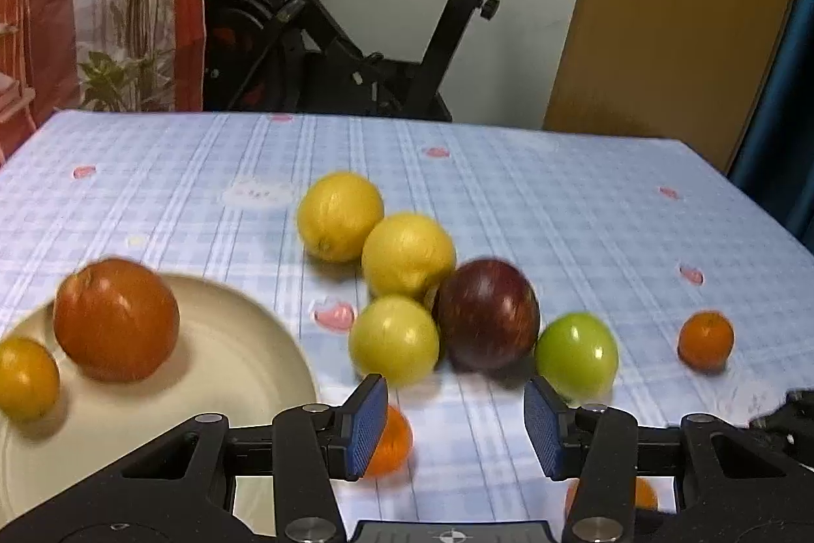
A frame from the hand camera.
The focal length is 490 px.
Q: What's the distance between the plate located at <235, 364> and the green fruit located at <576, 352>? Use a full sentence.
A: The straight-line distance between the plate located at <235, 364> and the green fruit located at <576, 352> is 16.6 cm.
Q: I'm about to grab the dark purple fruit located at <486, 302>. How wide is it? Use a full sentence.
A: The width of the dark purple fruit located at <486, 302> is 4.9 cm.
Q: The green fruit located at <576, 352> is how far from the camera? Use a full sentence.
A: Along the camera's viewing axis, the green fruit located at <576, 352> is 23.2 cm out.
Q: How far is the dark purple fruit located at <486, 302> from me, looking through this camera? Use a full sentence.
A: The dark purple fruit located at <486, 302> is at a depth of 22.7 cm.
